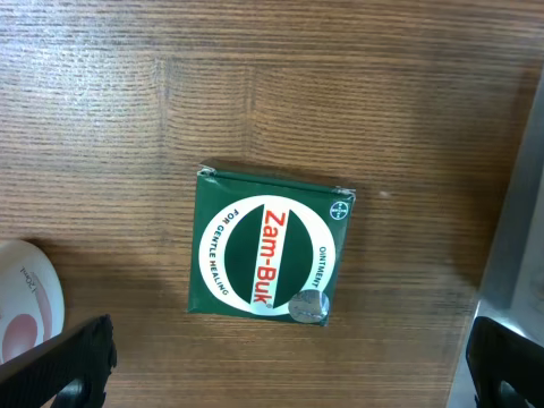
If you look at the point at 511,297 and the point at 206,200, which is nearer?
the point at 206,200

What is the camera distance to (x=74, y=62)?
15.6 cm

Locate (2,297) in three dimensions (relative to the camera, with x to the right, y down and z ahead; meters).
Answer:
(-0.102, 0.035, 0.144)

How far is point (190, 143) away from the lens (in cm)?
16.5

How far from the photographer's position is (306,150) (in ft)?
0.545

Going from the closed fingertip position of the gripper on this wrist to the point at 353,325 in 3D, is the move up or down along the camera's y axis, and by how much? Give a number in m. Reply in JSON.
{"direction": "down", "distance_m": 0.031}

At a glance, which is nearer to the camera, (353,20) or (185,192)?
(353,20)

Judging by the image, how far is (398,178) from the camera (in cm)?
17.0

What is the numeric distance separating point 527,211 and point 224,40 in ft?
0.518

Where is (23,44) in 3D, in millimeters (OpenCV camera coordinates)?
(-100, -64, 154)

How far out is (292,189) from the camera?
0.466 feet

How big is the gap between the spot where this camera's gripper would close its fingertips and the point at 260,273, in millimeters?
60

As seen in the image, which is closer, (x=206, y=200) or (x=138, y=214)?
(x=206, y=200)

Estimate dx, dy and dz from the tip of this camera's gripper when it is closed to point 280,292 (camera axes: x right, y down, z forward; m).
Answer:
(-0.001, 0.004, 0.062)

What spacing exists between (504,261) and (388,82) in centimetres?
10.7

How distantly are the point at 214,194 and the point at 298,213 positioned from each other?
0.033 m

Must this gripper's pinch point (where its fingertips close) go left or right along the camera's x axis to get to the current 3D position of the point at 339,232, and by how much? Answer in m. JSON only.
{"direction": "right", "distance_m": 0.023}

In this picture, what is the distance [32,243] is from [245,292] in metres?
0.105

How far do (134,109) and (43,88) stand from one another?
3.7 centimetres

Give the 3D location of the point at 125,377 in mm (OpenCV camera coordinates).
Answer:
(-78, 93, 201)

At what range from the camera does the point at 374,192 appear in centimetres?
17.2

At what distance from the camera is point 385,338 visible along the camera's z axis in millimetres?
195

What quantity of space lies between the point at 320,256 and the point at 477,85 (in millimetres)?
104

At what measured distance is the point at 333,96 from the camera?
160 mm

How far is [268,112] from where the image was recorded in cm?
16.1
